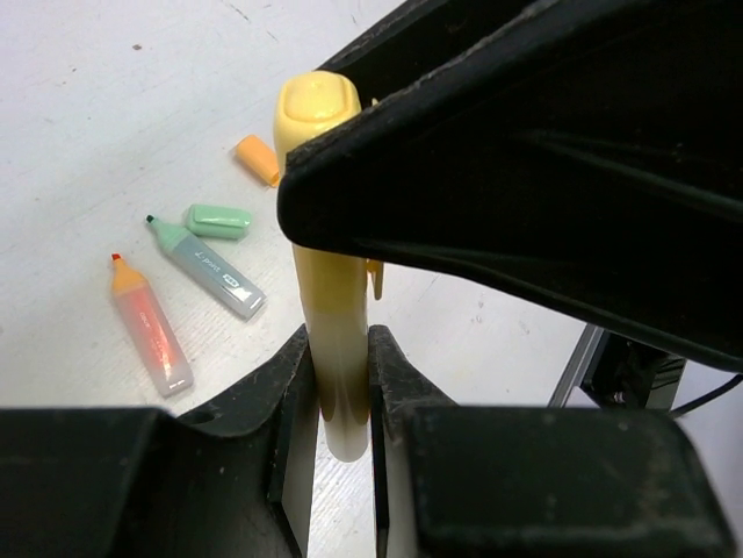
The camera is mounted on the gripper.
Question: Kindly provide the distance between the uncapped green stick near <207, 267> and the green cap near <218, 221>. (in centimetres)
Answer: 3.7

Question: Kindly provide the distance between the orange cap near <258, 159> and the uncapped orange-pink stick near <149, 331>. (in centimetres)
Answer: 16.1

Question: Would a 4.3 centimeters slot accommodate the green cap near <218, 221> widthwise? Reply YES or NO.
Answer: YES

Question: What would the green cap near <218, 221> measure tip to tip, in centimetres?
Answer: 4.7

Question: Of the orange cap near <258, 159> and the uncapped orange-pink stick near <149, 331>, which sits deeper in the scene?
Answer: orange cap

